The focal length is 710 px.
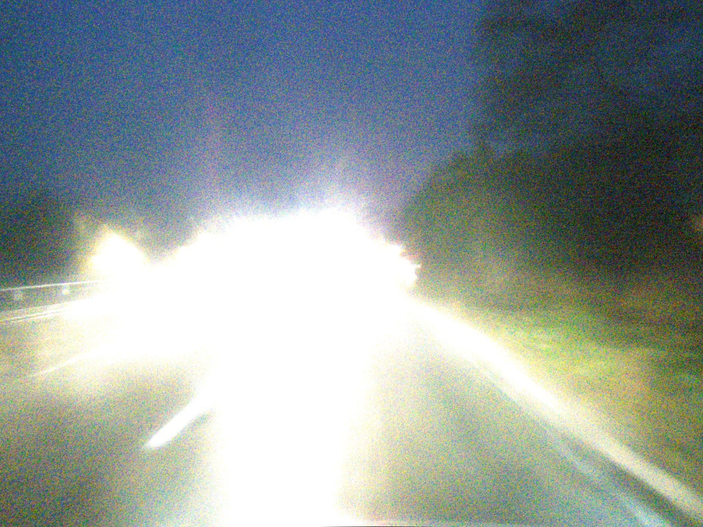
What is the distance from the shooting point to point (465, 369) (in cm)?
954

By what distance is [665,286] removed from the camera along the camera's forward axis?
15.8m

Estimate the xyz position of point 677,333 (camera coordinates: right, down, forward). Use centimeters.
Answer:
(529, 108, 1134)

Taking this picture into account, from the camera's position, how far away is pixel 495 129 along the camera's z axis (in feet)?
70.9

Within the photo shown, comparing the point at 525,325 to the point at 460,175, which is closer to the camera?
the point at 525,325

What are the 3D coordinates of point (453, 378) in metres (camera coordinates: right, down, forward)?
(1.28, 1.37, 8.83)

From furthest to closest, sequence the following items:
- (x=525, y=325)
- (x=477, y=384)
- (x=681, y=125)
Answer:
(x=681, y=125)
(x=525, y=325)
(x=477, y=384)

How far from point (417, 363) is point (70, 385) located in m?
4.54

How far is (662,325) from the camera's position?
504 inches

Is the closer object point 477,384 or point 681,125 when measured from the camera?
point 477,384

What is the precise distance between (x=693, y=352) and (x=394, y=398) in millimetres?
4478

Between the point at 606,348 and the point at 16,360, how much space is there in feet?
29.7

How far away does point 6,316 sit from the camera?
12.1 metres

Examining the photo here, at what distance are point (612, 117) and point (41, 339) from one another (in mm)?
18043

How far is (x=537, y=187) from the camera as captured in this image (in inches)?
1178

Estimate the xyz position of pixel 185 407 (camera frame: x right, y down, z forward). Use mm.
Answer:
(-1622, 1347, 7020)

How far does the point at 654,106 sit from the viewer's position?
69.1ft

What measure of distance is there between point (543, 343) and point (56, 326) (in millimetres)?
10670

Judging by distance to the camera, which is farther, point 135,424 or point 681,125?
point 681,125

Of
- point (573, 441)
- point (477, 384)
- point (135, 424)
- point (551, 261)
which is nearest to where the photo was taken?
point (573, 441)

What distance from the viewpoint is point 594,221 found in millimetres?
21051

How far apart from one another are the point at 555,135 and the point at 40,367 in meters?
15.5

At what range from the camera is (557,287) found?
23.0 m
